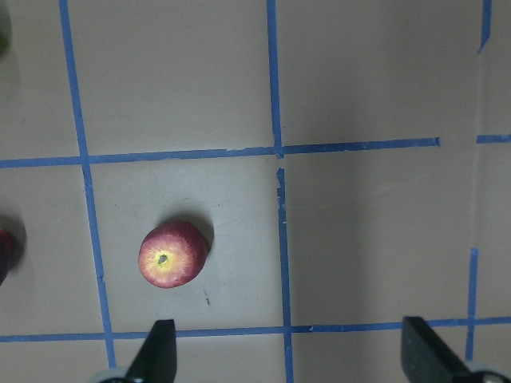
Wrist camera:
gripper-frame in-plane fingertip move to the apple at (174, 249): 4.2 in to the left, 1.3 in down
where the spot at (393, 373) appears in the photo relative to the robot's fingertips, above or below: below
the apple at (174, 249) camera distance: 16.2 in
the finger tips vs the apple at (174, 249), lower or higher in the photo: lower
